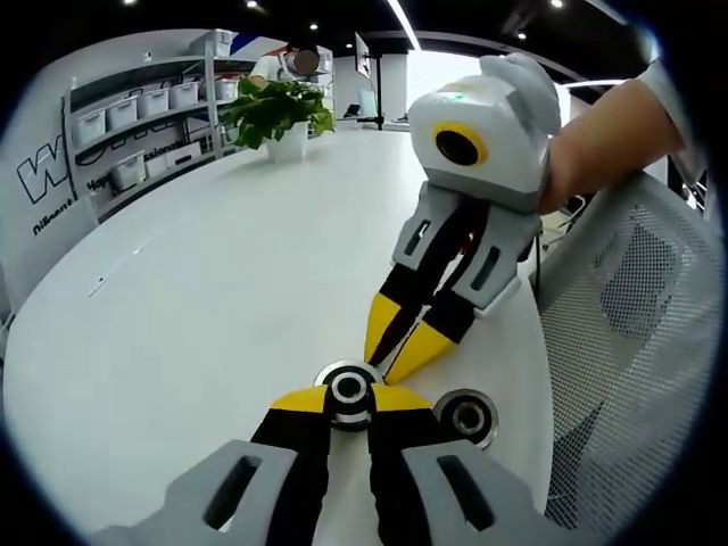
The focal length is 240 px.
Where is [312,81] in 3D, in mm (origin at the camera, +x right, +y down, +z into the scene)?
(-853, -3528, 3224)

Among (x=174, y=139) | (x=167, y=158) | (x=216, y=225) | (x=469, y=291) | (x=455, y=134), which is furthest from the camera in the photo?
(x=174, y=139)

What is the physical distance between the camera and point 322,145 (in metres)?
0.96

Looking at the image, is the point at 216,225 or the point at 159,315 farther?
the point at 216,225

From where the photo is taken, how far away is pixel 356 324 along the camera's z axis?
18.7 cm

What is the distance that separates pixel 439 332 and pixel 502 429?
3.37 inches

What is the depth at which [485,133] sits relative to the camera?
3.19 inches

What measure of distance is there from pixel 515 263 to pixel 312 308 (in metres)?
0.16

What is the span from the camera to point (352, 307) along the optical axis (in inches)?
7.93

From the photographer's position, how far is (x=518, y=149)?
0.260 feet

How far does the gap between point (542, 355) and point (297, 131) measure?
31.32 inches

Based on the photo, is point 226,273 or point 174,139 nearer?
point 226,273

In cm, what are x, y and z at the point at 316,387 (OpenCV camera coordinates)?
(-2.0, 5.2, 10.5)

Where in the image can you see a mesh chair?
(637, 342)

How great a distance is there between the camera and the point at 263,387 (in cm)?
14.2

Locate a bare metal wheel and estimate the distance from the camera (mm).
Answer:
(465,416), 108 mm

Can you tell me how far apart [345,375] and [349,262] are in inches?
5.57

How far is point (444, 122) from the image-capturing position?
0.09 meters

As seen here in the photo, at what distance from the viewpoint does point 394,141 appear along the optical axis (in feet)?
3.39
